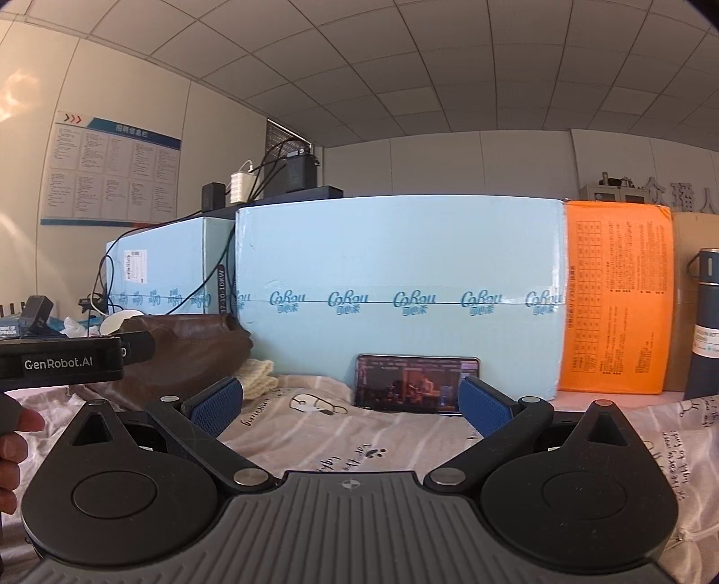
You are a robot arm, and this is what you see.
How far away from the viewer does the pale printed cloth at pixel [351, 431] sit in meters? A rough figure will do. The depth is 0.29 m.
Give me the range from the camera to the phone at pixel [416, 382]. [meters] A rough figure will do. Approximately 0.37 m.
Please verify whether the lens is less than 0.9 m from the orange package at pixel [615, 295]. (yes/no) Yes.
